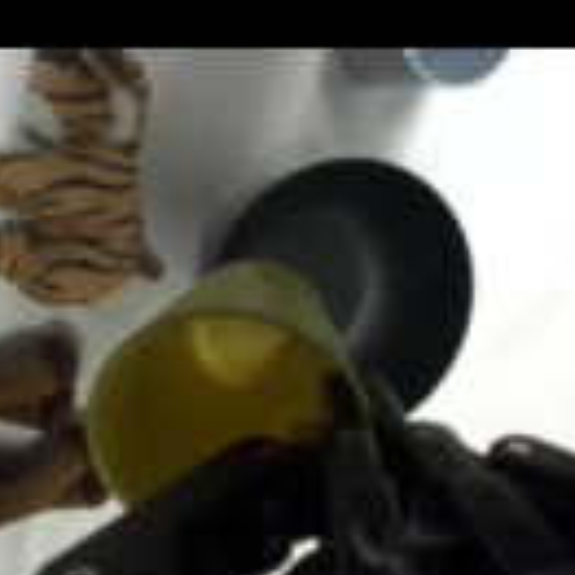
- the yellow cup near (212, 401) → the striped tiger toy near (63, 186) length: 13.5 cm.
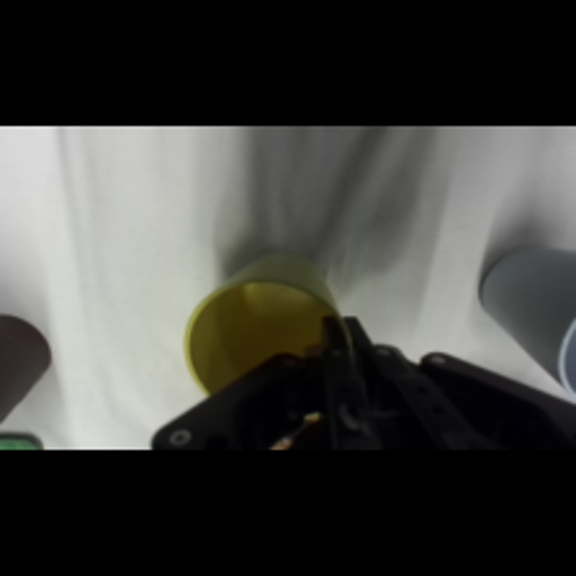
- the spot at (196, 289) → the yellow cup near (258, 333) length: 5.5 cm.
